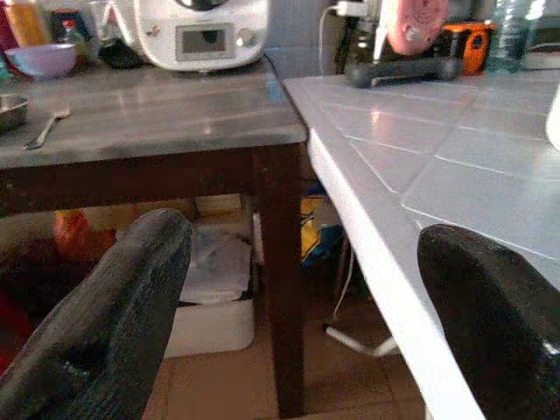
### Tell me how far into the scene the spot at column 259, row 155 sits, measured from the camera. Roughly is fine.
0.47 m

### Give the 3D distance separating the spot at column 195, row 353 and the spot at column 491, row 369. Roughly is fine.
1.07 m

### depth from camera for the spot at column 227, row 66
Roughly is fine.
0.76 m

### Is the spot at column 491, row 369 or the spot at column 195, row 353 the nearer one?
The spot at column 491, row 369

### Compare the spot at column 474, row 289 with the spot at column 444, row 176: which one is closer to the camera?
The spot at column 474, row 289

### From the camera, how far is the spot at column 514, row 325? Roughly is fine.
0.06 m

### Distance between the spot at column 259, row 155 and the spot at column 227, row 66 please
Roughly is fine.
0.38 m

